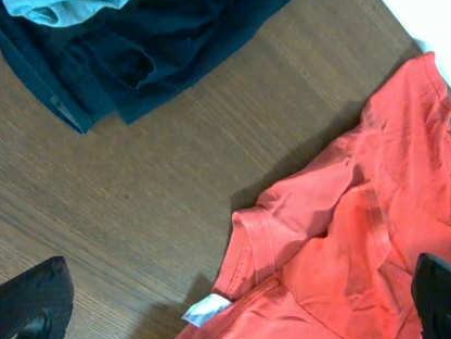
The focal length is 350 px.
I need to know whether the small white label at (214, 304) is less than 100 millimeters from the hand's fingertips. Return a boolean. False
